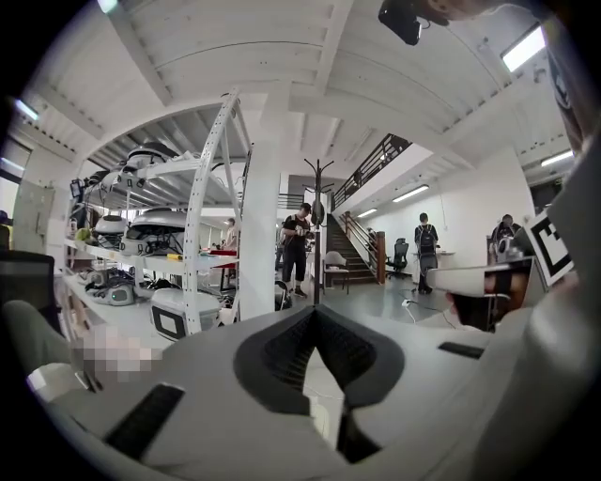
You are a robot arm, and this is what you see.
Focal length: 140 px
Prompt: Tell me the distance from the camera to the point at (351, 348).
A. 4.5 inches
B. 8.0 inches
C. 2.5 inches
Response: C

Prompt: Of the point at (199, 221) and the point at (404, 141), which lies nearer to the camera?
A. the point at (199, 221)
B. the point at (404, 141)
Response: A

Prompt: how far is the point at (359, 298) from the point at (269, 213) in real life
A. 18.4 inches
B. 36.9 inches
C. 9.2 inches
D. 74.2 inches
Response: D

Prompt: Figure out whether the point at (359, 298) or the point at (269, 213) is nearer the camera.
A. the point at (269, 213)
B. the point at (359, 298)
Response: A

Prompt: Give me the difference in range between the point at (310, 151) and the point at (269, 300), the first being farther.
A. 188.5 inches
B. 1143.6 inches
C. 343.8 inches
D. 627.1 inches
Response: A

